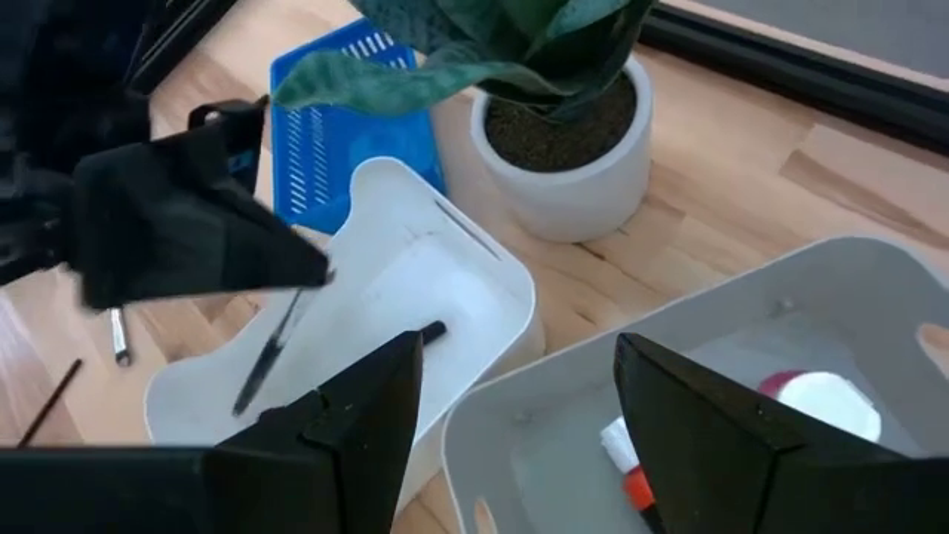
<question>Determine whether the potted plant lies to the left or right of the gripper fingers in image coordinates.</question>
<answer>right</answer>
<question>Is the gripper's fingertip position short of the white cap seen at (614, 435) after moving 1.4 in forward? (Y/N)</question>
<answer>Y.</answer>
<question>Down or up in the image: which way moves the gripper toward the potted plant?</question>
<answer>up</answer>
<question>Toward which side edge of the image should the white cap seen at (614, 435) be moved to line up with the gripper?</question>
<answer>left</answer>
